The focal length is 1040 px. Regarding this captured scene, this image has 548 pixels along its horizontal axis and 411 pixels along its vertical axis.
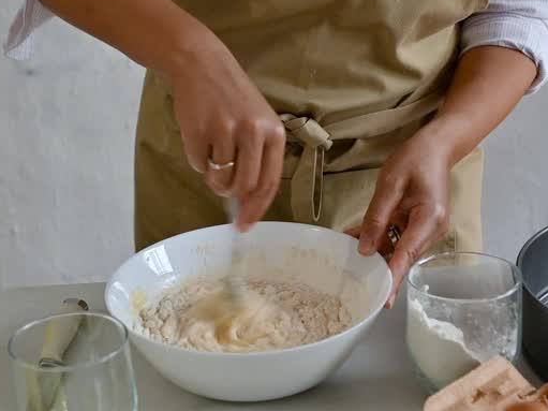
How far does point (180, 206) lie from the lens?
137 centimetres

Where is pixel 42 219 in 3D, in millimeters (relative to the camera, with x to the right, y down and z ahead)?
(-478, 29, 2145)

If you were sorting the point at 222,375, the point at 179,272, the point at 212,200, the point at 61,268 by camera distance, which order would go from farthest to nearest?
the point at 61,268, the point at 212,200, the point at 179,272, the point at 222,375

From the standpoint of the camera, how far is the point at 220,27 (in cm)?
123

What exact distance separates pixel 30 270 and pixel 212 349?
127cm

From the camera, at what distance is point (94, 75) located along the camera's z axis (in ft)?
6.67

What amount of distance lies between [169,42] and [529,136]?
1284mm

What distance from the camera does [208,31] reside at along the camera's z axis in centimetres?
102

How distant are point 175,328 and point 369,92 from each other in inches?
14.8

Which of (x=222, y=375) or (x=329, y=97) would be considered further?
(x=329, y=97)

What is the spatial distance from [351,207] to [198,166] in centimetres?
33

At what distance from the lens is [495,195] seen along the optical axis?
2.19 metres

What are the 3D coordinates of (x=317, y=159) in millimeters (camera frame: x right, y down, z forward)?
(51, -53, 1219)

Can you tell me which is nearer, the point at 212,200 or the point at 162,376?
the point at 162,376

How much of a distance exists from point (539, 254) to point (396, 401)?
22cm

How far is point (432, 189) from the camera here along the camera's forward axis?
3.59 ft

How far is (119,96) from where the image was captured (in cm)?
206

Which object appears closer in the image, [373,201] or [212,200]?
[373,201]

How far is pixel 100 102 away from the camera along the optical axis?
6.75 ft

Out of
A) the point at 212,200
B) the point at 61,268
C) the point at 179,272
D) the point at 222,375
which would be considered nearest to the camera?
the point at 222,375

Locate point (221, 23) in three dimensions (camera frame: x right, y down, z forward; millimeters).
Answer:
(-61, -211, 1226)

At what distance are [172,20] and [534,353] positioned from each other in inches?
18.7

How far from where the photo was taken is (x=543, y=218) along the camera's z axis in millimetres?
2224
